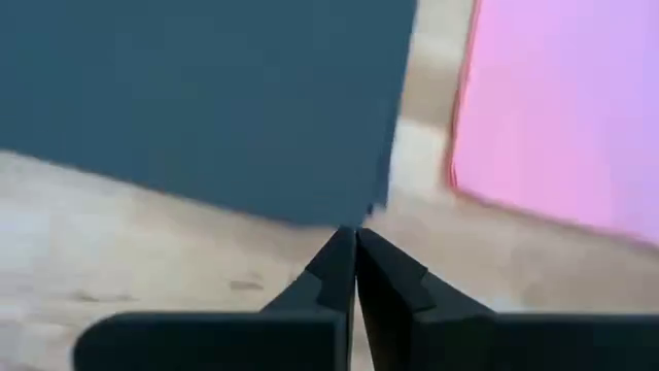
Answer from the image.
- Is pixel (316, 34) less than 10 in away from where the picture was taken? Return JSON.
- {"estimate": true}
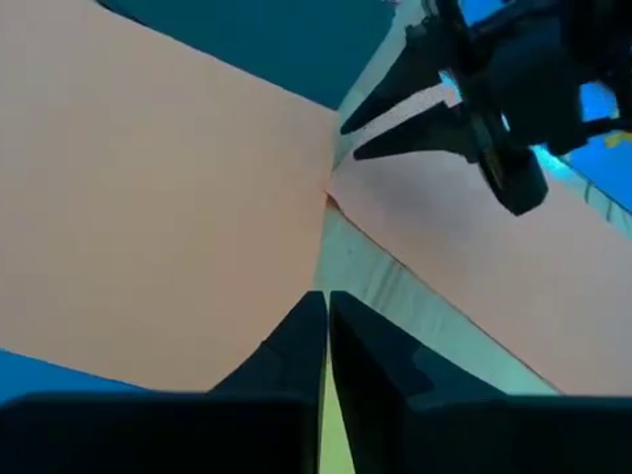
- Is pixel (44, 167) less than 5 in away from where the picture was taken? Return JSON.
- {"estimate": false}
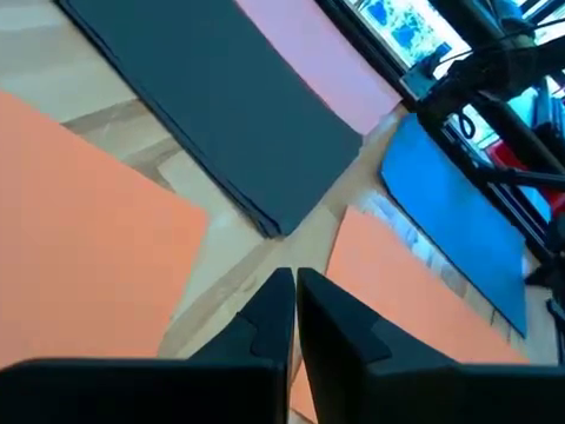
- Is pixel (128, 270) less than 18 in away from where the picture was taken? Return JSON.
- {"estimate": true}
